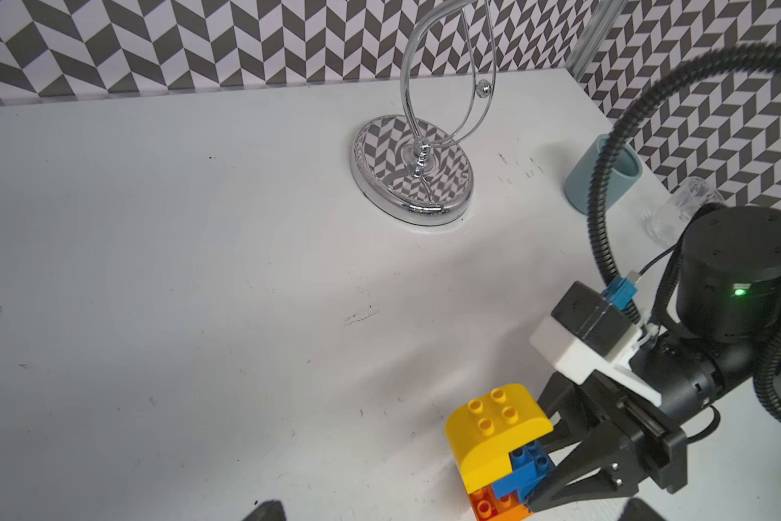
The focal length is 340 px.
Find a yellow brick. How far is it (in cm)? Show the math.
Pixel: (501, 421)
Endpoints: (454, 457), (539, 408)
Apparent span = sqrt((539 - 454)^2 + (457 - 408)^2) = 98 px
True span ≈ 6.0 cm
Distance = focal length * true span / apparent span = 340 * 6.0 / 98 = 20.8 cm
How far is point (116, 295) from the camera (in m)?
0.261
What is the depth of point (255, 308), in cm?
29.0
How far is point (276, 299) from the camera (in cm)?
29.9
